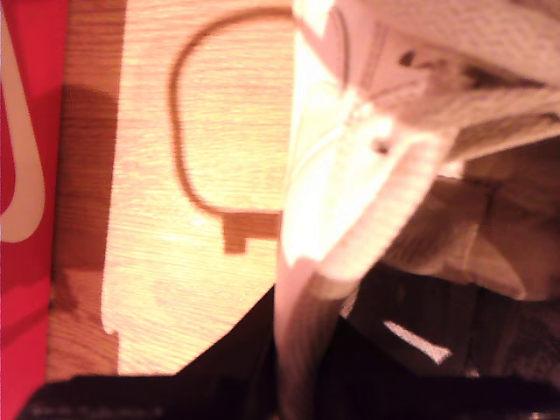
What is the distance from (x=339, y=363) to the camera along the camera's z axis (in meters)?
0.083

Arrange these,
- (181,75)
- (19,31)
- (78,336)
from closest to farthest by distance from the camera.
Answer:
(19,31) < (181,75) < (78,336)

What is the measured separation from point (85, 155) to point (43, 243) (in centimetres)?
4.0

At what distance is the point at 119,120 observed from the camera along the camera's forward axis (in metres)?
0.162

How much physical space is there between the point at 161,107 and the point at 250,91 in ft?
0.120

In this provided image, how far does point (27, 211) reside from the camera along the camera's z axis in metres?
0.152

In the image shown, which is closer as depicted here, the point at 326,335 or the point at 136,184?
the point at 326,335

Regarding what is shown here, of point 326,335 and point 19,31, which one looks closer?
point 326,335

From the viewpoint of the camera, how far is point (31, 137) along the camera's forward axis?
0.146m

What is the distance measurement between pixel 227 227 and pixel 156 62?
7.1cm

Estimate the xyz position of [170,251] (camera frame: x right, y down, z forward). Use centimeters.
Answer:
(-4.9, 1.8, 17.1)

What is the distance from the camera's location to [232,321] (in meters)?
0.175

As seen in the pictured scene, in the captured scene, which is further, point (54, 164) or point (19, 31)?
point (54, 164)

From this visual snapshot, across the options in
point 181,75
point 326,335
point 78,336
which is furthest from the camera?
point 78,336

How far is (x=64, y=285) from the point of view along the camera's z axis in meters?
0.179

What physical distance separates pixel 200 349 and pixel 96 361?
0.166 feet

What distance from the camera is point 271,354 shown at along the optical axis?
0.094 m

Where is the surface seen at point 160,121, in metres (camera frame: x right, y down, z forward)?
(-0.050, -0.036, 0.160)

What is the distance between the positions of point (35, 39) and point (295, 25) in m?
0.091

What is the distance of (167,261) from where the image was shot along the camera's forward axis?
172 millimetres

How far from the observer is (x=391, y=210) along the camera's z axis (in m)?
0.064

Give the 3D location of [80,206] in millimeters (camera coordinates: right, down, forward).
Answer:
(-87, -1, 171)

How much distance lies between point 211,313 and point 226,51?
0.109 meters
